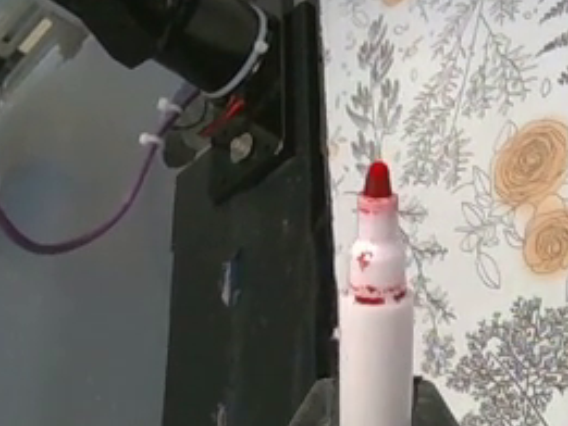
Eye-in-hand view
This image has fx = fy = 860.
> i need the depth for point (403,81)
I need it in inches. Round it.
Around 17 inches.
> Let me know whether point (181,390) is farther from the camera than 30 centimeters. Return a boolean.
True
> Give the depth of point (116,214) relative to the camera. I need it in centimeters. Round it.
Around 63 centimeters.
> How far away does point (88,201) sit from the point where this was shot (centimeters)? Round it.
Around 70 centimeters.
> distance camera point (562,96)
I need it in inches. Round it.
Around 14 inches.
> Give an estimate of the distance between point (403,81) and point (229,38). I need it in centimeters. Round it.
Around 14 centimeters.
